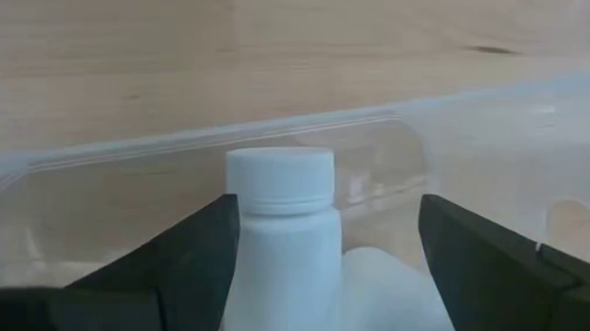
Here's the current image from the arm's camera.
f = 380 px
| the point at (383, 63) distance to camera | 6.7 inches |
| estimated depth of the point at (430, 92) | 7.1 inches |
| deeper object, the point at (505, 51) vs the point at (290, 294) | the point at (505, 51) |
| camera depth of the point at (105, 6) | 5.2 inches |
